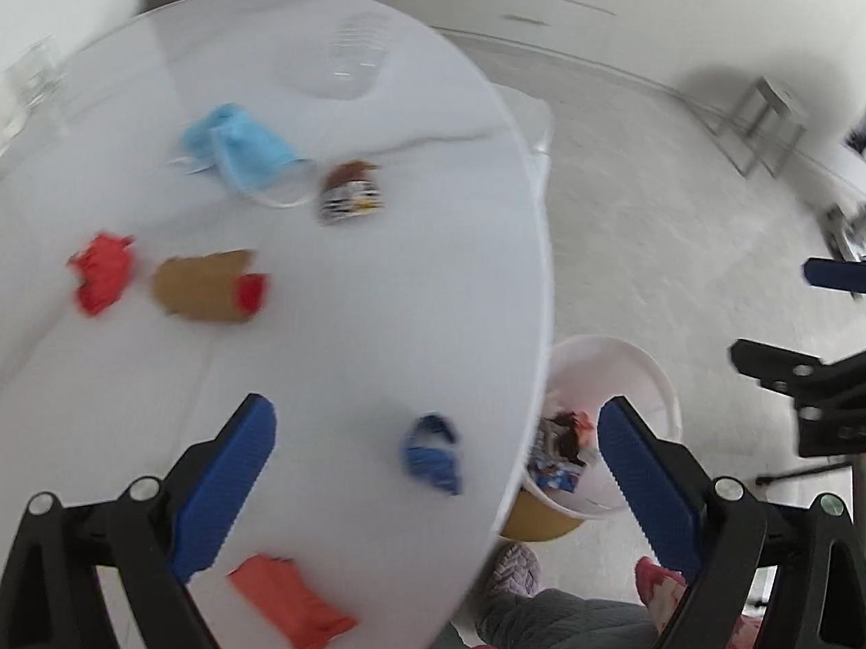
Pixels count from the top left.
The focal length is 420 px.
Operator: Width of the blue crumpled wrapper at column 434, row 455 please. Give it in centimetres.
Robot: Around 3.4 centimetres
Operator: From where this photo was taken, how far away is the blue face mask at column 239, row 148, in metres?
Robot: Around 0.351 metres
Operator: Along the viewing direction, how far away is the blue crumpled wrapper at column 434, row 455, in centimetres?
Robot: Around 23.9 centimetres
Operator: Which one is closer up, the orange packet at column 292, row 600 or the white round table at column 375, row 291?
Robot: The orange packet
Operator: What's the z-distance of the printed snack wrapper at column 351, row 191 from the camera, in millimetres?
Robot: Around 341 millimetres
